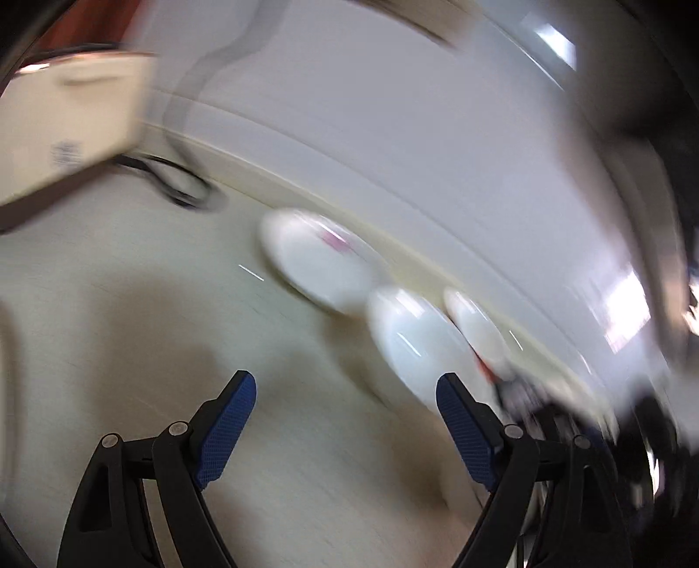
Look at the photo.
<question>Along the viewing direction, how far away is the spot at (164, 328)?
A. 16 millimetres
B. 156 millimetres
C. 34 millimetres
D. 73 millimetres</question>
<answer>B.</answer>
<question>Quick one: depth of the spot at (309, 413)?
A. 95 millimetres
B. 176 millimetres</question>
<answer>B.</answer>
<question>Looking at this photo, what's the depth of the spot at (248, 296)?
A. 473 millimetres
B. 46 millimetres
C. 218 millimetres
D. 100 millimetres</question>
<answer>C.</answer>
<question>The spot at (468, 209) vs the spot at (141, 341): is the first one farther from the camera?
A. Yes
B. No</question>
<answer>A.</answer>
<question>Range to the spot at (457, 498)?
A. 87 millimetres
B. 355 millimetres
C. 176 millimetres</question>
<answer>C.</answer>
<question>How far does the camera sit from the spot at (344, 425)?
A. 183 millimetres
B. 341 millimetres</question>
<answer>A.</answer>
